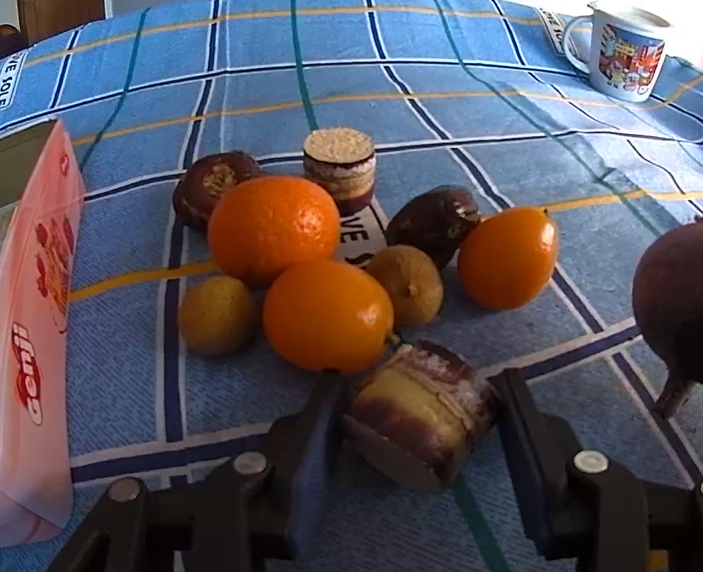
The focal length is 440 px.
the surface at (x=410, y=521) camera range:
10 cm
the surface at (x=144, y=157) depth:
23 cm
Distance (the surface at (x=144, y=157), the surface at (x=395, y=378)):
21 cm
the surface at (x=515, y=41) observed depth:
39 cm
true distance the surface at (x=425, y=520) to the surface at (x=169, y=424):
8 cm
the surface at (x=692, y=122) z-depth:
32 cm
